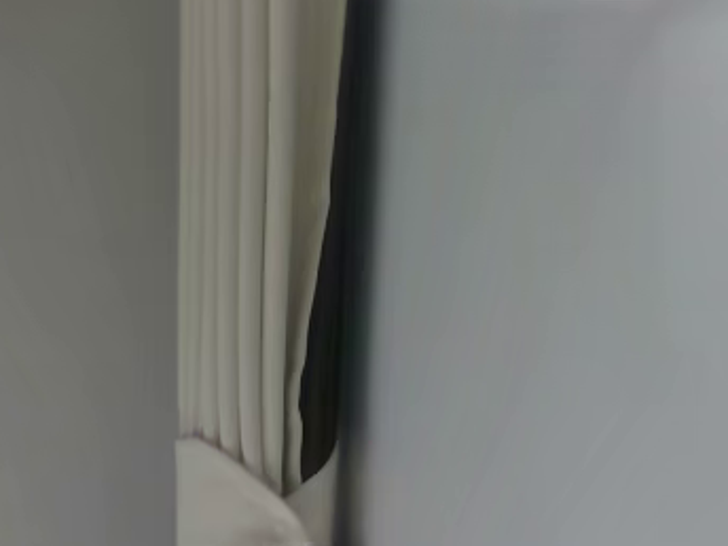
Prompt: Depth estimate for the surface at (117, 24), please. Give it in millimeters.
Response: 1523

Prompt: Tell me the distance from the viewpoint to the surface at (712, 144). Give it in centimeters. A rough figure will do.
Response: 65

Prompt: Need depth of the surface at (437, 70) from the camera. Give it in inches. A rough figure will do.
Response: 40

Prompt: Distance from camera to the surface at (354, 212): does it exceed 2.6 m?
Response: no

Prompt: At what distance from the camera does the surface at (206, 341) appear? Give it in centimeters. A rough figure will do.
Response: 126

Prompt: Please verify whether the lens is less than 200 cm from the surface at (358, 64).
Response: yes

